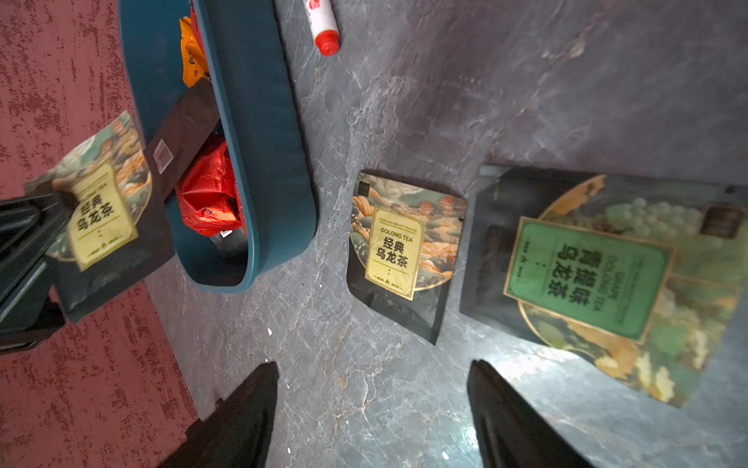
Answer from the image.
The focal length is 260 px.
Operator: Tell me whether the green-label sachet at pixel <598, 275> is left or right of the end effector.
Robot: right
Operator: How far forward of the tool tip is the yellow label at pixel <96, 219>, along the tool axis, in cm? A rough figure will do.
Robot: 7
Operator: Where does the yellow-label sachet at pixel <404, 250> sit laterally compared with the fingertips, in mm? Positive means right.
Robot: 21
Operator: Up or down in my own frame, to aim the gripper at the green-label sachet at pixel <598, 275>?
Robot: up
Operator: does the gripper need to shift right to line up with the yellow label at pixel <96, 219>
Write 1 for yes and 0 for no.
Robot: 0
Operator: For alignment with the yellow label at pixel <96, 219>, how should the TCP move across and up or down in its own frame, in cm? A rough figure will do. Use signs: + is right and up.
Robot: [-15, 3]
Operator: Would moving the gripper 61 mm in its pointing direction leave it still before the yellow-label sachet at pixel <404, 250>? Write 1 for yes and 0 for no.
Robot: 1
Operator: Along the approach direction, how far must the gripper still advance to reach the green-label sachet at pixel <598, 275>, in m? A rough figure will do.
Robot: 0.03
